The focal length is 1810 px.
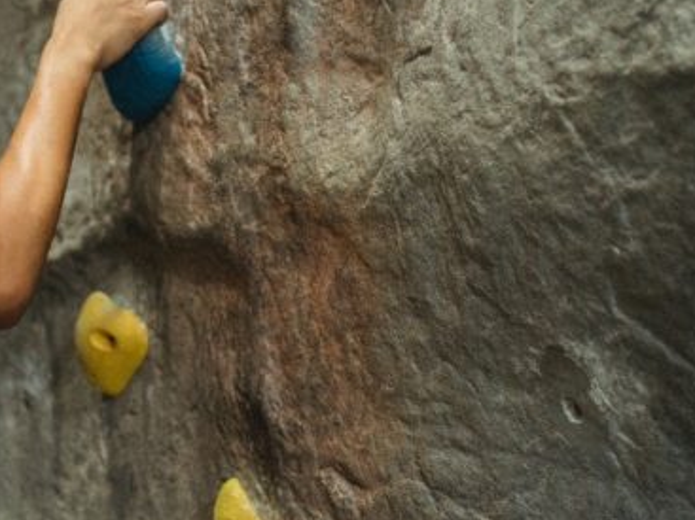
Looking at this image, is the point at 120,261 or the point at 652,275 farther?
the point at 120,261

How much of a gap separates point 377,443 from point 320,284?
0.18m

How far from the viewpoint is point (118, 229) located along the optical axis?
217 cm

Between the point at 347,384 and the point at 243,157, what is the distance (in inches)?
10.9

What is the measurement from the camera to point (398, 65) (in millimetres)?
1849

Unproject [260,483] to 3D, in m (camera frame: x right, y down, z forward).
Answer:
(-0.10, 0.25, 2.03)

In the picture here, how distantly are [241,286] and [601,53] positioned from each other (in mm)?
567

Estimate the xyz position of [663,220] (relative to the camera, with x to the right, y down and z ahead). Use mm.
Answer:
(275, -35, 1621)

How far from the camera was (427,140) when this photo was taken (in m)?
1.80

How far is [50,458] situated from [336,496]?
541mm

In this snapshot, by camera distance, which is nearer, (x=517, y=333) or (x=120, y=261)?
(x=517, y=333)

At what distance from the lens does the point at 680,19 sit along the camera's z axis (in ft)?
5.13

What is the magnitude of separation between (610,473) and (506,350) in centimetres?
15

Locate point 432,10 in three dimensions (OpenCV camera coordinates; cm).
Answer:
(8, -25, 182)

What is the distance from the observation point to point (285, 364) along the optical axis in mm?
1978

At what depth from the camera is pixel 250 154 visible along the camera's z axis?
1978mm

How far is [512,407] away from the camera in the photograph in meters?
1.79

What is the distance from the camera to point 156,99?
2066 millimetres

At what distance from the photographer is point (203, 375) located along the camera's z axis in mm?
2085

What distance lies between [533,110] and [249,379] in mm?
512
